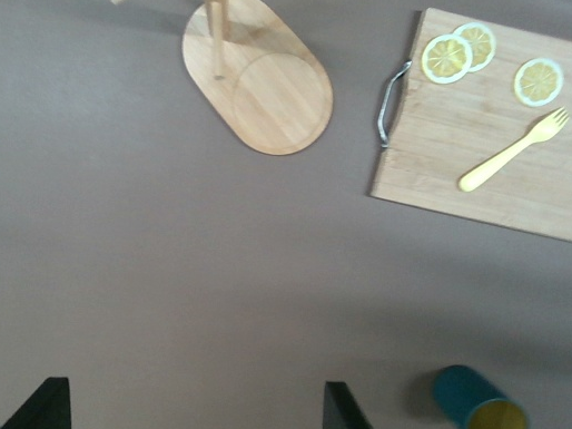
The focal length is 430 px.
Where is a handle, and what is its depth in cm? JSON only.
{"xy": [486, 168], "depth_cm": 55.9}
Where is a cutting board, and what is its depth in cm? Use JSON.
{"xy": [450, 125], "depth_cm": 55.4}
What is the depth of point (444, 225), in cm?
59.5
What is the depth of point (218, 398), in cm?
64.5
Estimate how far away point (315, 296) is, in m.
0.615
